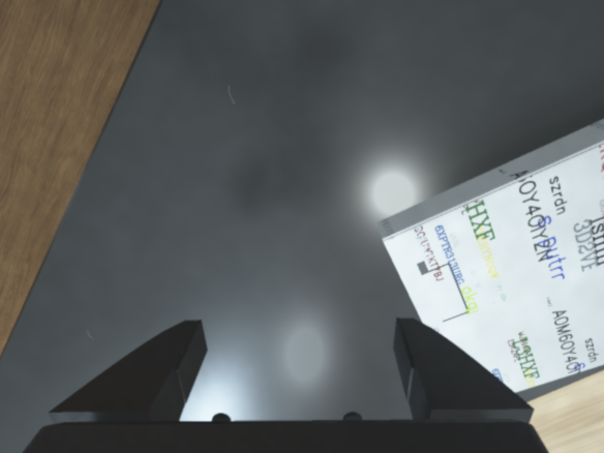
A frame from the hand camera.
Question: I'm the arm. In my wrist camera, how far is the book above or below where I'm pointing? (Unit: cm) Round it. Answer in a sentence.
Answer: Jog 1 cm up.

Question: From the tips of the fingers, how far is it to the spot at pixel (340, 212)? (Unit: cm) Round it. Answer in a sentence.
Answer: I'd put it at 8 cm.

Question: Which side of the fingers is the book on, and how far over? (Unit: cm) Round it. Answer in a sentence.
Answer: It's 12 cm to the right.

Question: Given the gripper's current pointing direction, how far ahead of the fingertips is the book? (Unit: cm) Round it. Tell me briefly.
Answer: Something like 5 cm.

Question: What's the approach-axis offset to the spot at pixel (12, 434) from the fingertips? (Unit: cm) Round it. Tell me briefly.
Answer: 7 cm ahead.

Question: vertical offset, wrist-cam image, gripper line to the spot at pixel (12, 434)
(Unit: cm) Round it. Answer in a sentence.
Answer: Move 16 cm down.

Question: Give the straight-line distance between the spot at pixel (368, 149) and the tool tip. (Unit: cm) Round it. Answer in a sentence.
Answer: That's about 10 cm.

